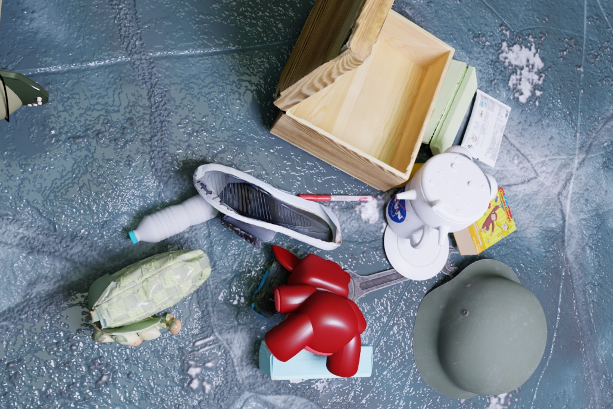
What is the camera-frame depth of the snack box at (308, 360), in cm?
88.8
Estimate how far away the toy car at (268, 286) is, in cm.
89.2
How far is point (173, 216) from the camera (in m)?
0.815
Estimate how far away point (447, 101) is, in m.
1.006
